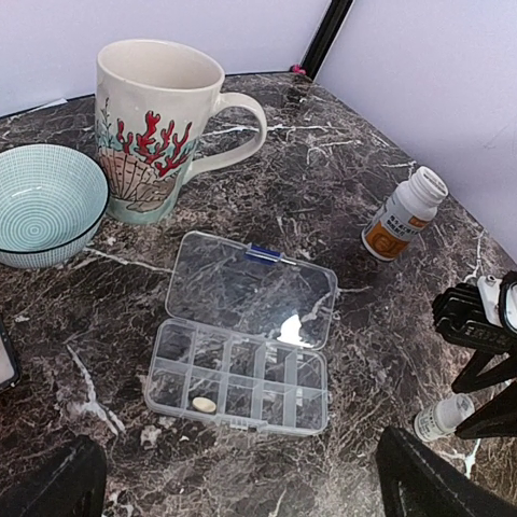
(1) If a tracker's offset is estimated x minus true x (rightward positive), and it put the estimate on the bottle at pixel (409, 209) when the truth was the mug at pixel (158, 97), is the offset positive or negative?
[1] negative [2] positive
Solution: 2
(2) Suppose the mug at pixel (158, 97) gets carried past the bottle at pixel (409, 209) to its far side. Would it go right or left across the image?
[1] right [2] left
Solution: 1
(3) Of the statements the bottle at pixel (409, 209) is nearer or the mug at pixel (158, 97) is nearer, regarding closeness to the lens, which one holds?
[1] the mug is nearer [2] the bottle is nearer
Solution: 1
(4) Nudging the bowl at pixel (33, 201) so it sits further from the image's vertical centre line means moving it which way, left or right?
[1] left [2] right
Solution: 1
